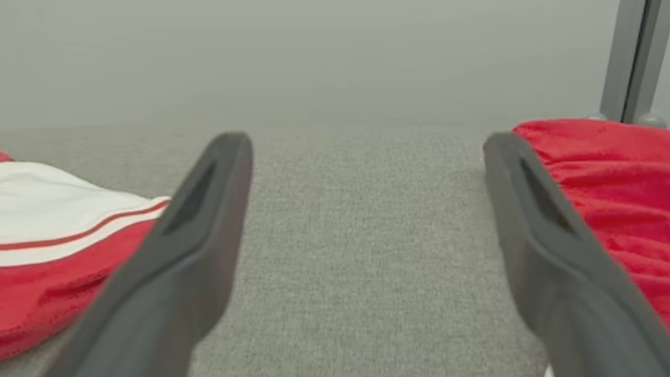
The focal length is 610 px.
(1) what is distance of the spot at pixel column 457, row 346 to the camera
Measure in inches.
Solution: 10.3 inches
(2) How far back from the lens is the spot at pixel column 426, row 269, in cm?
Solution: 30.3 centimeters
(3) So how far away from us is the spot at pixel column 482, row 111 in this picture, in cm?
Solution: 73.8 centimeters
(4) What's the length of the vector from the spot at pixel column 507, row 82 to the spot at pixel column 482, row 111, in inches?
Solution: 1.9 inches
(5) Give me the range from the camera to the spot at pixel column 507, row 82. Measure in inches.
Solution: 28.2 inches
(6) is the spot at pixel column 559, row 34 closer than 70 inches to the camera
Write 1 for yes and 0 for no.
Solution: 1
